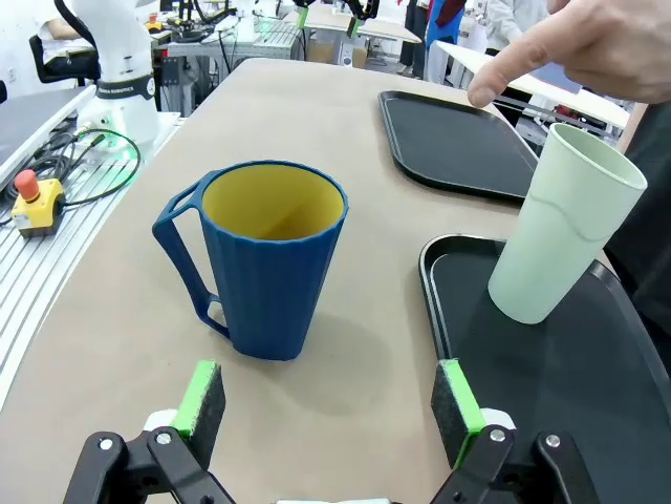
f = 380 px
how about the spot at <497, 248>, is it farther than 18 cm from the camera
[a] Yes [b] No
[a] Yes
Compute the norm of the vector from the spot at <188, 269> to the spot at <377, 128>.
[a] 42.9 cm [b] 26.3 cm [c] 9.9 cm [d] 16.1 cm
[a] 42.9 cm
Order the spot at <657, 245> and the spot at <377, 128> by distance to the camera: which is closest?
[a] the spot at <657, 245> [b] the spot at <377, 128>
[a] the spot at <657, 245>
Could you check which is nearer to the camera, the spot at <523, 128> or the spot at <254, 469>?
[a] the spot at <254, 469> [b] the spot at <523, 128>
[a] the spot at <254, 469>
